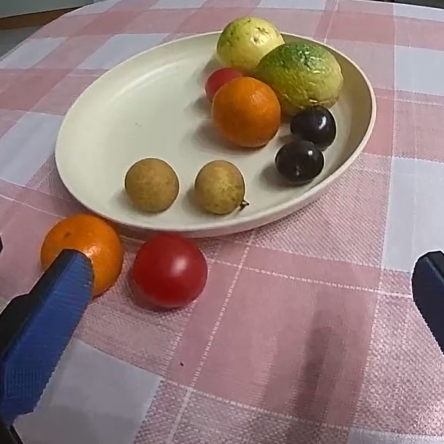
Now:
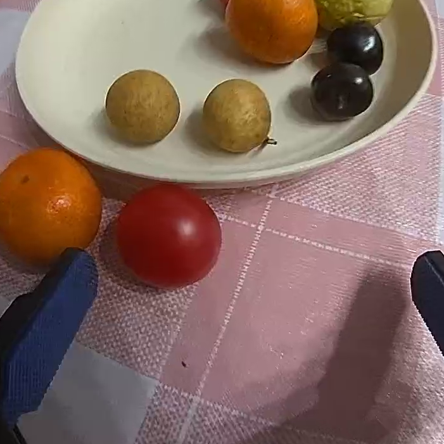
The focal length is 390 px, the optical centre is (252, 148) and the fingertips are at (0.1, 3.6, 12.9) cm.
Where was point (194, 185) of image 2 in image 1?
[188, 233]
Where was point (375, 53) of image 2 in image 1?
[327, 129]
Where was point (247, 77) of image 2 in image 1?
[228, 158]
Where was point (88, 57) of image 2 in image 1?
[110, 150]
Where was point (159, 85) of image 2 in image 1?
[162, 168]
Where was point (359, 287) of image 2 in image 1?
[318, 305]
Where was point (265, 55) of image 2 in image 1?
[242, 141]
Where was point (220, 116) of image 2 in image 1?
[205, 187]
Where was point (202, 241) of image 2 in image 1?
[193, 272]
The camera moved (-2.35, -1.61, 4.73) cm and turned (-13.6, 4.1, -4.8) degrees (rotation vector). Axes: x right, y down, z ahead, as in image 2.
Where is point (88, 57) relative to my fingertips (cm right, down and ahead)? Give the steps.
Same point in image 1: (110, 150)
Lens distortion: too large to triangulate
Estimated depth ≈ 18.1 cm
Right of the camera ≈ -8.3 cm
Down from the camera ≈ -4.6 cm
From the fingertips = (right, down, depth) - fingertips = (-8.3, -4.6, 18.1) - (0.1, 3.6, 12.9) = (-8.4, -8.2, 5.2) cm
Between the fingers? no
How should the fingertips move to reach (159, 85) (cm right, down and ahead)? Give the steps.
Same point in image 1: (162, 168)
Lens distortion: small
With the camera's turn undone = (162, 168) rotated by (13.6, -4.1, 4.8) degrees = (133, 65)
Disparity in x = 133 - 159 = -26 px
Pixels from centre = 133 - 252 = -119 px
Depth = (focal length * move right - pixels from centre * move ahead) / disparity = (390 * (-2.35) - (-119) * 4.73) / (-26) = (-916.5 - (-562.87)) / (-26) = -353.63 / (-26) = 13.6 cm
Right of the camera = (x - centre x) * depth / focal length = (159 - 252) * 13.6 / 390 = -3.2 cm
Down from the camera = (y - centre y) * depth / focal length = (85 - 148) * 13.6 / 390 = -2.2 cm
From the fingertips = (right, down, depth) - fingertips = (-3.2, -2.2, 13.6) - (0.1, 3.6, 12.9) = (-3.3, -5.8, 0.7) cm
Between the fingers? no
